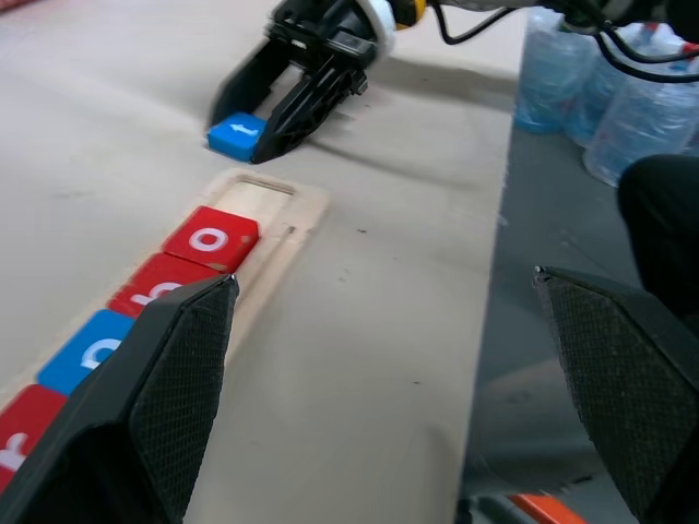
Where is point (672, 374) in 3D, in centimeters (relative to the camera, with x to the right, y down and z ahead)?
(4.7, 1.7, 6.1)

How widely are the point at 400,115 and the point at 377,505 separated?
236mm

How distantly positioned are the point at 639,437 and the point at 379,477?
0.263 ft

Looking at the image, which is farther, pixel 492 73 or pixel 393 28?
pixel 492 73

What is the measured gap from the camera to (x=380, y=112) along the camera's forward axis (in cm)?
28.5

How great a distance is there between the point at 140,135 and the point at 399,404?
0.689 ft

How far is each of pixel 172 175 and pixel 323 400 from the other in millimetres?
148

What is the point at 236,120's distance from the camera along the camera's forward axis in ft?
0.809

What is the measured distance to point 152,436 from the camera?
61 millimetres

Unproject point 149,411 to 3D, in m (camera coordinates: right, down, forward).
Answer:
(-0.028, 0.021, 0.060)

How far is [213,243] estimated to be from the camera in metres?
0.180

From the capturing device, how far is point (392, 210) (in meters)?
0.217

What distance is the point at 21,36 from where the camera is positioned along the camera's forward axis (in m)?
0.327

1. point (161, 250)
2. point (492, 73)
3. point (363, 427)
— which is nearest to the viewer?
point (363, 427)

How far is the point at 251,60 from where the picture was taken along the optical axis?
0.843ft

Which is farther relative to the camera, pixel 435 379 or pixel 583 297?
pixel 435 379

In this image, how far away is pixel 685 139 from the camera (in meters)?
0.884

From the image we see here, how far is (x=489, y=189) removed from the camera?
0.773 ft

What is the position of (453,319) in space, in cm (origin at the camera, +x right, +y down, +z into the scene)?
(4.2, 2.3, 17.3)

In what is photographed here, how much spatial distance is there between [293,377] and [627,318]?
106 mm

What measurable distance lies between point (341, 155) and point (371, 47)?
6.3 centimetres

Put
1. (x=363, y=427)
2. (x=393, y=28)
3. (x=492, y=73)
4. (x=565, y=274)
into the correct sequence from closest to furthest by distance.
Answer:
(x=565, y=274), (x=363, y=427), (x=393, y=28), (x=492, y=73)

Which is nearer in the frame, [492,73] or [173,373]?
[173,373]
